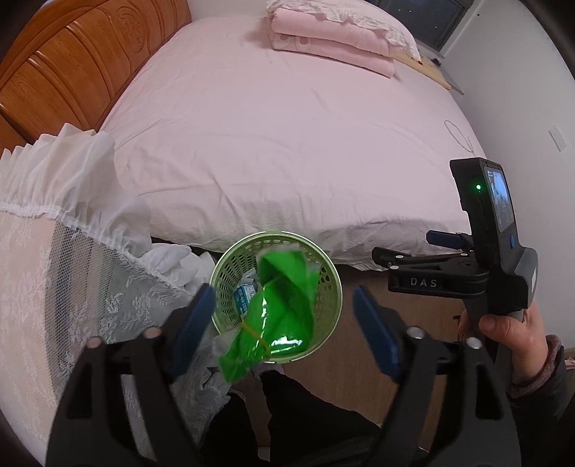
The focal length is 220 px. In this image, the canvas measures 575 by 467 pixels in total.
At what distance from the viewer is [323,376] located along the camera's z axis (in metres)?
0.872

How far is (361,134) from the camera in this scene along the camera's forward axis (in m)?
0.630

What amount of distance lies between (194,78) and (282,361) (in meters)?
0.908

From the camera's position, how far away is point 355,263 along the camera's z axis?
69.6cm

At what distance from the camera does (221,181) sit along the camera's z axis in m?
0.496

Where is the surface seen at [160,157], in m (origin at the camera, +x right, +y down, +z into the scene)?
(-0.321, -0.199, 0.489)

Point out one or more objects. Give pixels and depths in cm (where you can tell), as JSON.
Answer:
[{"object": "crumpled bright green plastic bag", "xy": [284, 309]}, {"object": "light-green perforated basket", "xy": [325, 287], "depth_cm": 48.3}, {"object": "pink sheet", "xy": [288, 144], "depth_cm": 56.4}, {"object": "wooden headboard", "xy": [65, 72]}, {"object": "folded pink quilt", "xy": [331, 47], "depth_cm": 72.7}]

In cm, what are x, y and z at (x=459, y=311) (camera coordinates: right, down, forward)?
(118.0, 51.5, 106.1)

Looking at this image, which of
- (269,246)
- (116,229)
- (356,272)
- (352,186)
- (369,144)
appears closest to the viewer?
(116,229)

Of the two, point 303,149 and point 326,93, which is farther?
point 326,93

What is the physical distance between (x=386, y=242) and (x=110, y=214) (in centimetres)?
62.6

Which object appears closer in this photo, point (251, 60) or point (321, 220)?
point (321, 220)

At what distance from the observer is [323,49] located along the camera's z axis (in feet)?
2.432

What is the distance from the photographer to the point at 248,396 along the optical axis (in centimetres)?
78.2

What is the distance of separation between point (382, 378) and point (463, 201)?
1.177 metres

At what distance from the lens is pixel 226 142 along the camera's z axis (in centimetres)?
53.6

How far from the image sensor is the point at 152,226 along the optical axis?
1.558 feet

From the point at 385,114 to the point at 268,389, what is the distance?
3.665 feet
